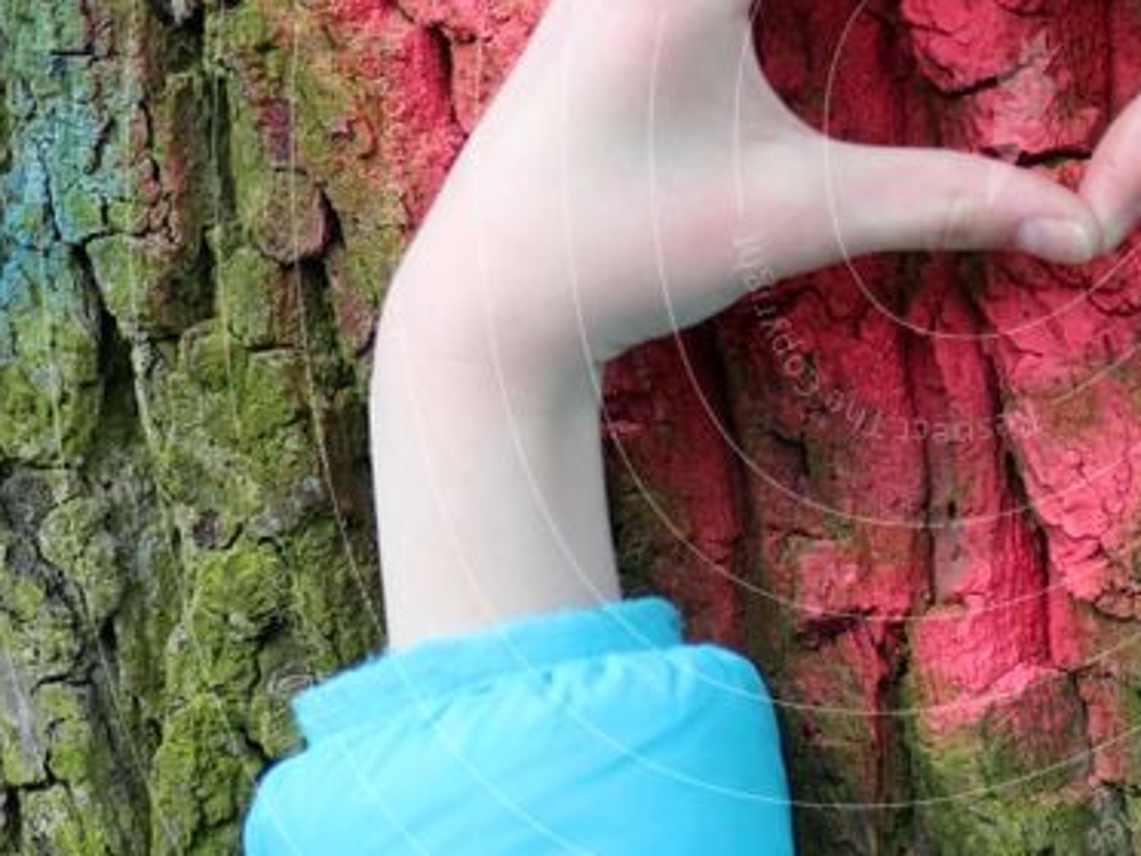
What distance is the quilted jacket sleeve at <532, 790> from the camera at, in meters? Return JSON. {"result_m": 0.702}
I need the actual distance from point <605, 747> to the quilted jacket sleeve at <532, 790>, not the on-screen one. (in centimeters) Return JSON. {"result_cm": 1.7}
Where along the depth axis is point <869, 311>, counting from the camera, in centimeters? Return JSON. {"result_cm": 74.2}
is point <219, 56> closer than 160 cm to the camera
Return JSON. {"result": true}
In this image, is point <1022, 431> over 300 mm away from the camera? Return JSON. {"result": true}
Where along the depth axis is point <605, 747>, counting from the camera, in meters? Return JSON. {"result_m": 0.707}
